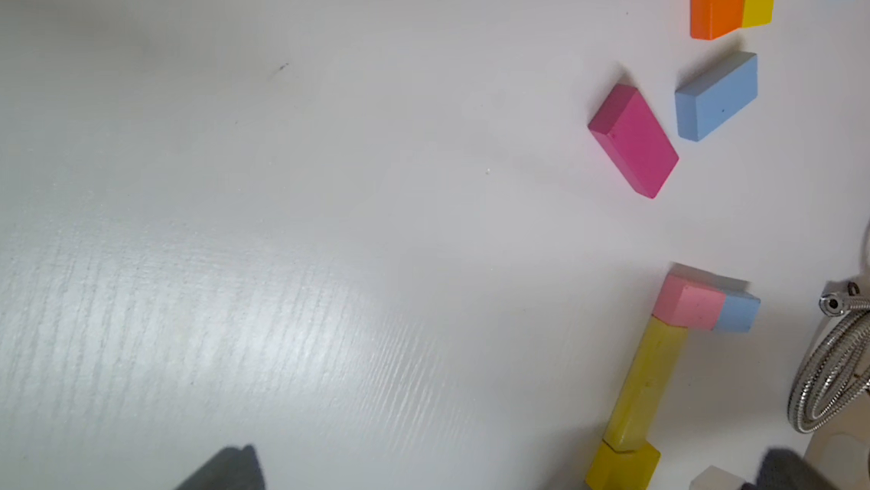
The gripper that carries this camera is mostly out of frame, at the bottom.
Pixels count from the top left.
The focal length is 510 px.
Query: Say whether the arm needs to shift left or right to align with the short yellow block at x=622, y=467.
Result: right
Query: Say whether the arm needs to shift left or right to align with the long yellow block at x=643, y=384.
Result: right
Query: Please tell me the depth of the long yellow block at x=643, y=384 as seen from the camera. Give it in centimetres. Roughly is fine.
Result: 34
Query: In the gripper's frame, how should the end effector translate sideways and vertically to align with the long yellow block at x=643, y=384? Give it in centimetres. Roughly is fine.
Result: right: 9 / down: 18
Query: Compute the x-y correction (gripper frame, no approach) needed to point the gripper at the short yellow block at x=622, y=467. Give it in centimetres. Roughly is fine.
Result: right: 8 / down: 24
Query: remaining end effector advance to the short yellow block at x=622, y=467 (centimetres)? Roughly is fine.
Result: 17
